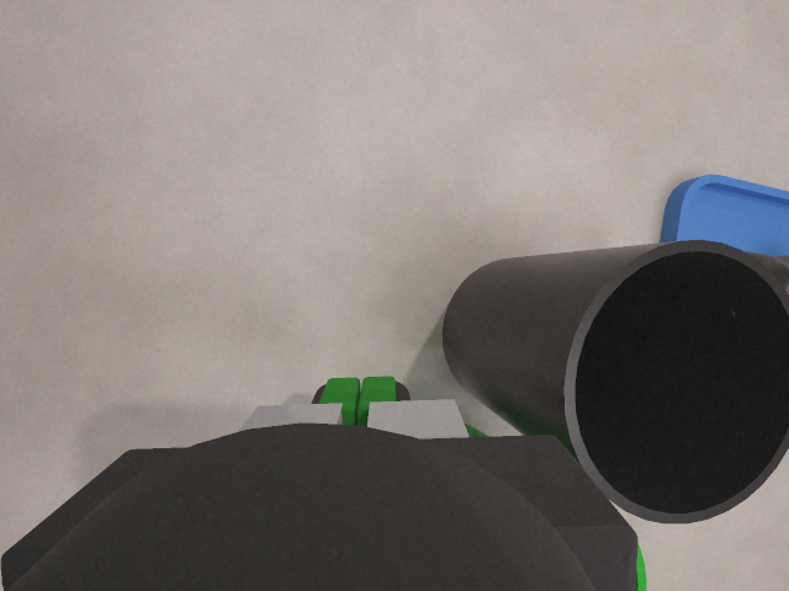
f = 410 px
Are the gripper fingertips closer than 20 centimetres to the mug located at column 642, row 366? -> yes
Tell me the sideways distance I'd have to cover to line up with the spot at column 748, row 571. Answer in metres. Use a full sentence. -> The lateral move that lines the hand up with the spot at column 748, row 571 is 0.222 metres to the right.
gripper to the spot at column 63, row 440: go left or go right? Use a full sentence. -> With respect to the fingers, the spot at column 63, row 440 is located on the left.
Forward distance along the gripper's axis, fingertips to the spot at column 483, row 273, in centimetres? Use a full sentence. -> The approach depth from the fingertips to the spot at column 483, row 273 is about 5.9 centimetres.
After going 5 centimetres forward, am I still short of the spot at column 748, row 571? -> yes
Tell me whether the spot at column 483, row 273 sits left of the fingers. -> no
